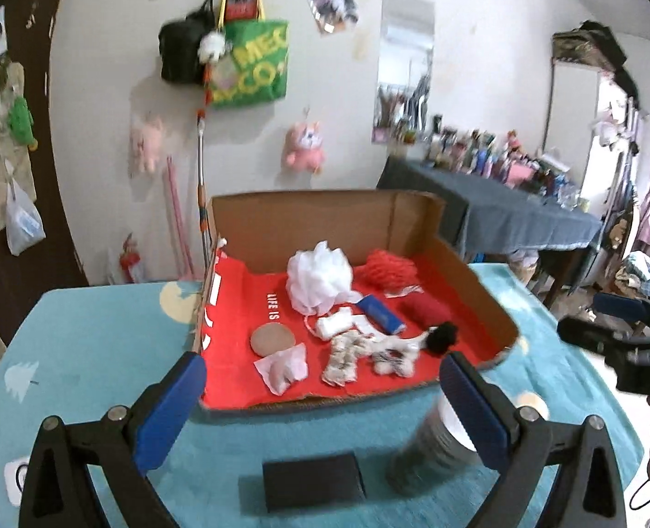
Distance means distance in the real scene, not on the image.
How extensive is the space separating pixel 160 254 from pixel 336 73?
1299 mm

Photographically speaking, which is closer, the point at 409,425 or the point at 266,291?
the point at 409,425

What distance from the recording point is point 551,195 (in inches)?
45.83

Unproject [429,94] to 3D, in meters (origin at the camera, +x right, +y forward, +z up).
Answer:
(0.539, 1.195, 0.880)

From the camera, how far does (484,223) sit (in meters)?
0.842

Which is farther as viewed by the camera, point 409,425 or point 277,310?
point 277,310

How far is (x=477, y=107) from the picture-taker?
1.256 m

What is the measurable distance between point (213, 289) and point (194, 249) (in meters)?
1.211

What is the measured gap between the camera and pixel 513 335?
0.277 metres

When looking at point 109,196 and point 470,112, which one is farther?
point 470,112

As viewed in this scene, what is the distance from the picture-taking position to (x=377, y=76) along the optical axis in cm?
111.9

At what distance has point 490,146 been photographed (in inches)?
48.67

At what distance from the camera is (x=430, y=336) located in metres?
0.328

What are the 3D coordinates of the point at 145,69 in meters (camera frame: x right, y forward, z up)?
(-0.816, 0.867, 0.906)

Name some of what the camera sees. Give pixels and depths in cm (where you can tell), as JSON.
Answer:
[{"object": "white mesh puff", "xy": [318, 281]}, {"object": "rug", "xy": [90, 335], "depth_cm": 30.0}]

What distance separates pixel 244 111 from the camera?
1.109 m

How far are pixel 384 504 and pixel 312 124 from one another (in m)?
1.328

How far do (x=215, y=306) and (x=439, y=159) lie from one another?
120.3 centimetres
